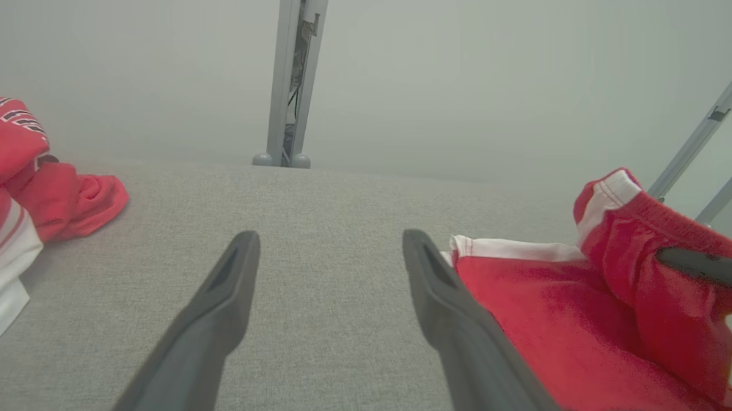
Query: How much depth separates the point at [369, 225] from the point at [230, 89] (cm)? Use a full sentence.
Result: The distance from the camera to the point at [230, 89] exceeds that to the point at [369, 225] by 24.6 centimetres.
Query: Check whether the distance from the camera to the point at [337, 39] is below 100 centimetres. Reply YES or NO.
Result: YES.
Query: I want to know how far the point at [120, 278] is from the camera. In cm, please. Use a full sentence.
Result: The camera sees the point at [120, 278] at a depth of 23.4 centimetres.
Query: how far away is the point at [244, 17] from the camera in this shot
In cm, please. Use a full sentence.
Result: Relative to the camera, the point at [244, 17] sits at a depth of 53.7 centimetres.
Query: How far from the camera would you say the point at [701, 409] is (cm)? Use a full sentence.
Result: The point at [701, 409] appears at a camera distance of 25.2 centimetres.
